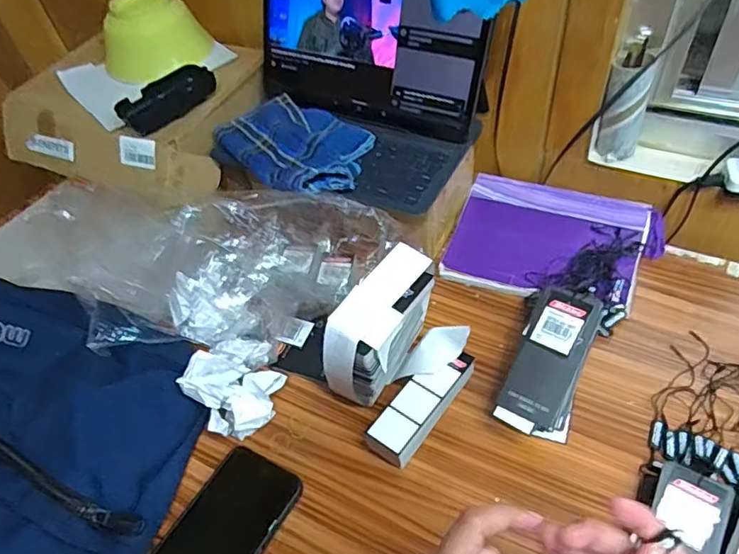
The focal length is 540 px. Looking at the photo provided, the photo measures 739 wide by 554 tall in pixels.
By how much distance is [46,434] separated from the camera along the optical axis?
0.459 meters

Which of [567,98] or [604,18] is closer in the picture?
[604,18]

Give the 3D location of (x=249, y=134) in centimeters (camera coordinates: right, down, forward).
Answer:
(-13.2, -15.5, 61.8)

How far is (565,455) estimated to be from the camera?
0.461 meters

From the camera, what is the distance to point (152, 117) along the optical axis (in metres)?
0.631

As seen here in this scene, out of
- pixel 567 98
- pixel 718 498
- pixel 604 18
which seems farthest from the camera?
pixel 567 98

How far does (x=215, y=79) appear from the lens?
653 millimetres

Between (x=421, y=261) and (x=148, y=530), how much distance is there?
330 millimetres

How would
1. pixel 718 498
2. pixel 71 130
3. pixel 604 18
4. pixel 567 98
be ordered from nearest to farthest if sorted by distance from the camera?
1. pixel 718 498
2. pixel 604 18
3. pixel 567 98
4. pixel 71 130

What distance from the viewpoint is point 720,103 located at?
23.16 inches

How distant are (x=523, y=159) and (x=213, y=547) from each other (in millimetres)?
531

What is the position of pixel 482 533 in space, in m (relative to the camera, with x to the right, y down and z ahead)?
(0.058, 0.132, 0.267)

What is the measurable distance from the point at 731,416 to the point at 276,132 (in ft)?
1.726

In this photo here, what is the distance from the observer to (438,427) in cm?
49.6

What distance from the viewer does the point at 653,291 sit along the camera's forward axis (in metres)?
0.568

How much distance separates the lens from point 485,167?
0.679 m

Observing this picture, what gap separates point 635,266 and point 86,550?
0.576 meters

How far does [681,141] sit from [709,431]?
32.3 cm

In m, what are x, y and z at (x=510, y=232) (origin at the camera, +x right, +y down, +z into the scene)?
(0.165, -0.049, 0.637)

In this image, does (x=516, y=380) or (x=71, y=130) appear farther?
(x=71, y=130)

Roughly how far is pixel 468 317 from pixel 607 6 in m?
0.314

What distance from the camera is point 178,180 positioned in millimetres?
615

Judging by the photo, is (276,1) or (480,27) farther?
(276,1)
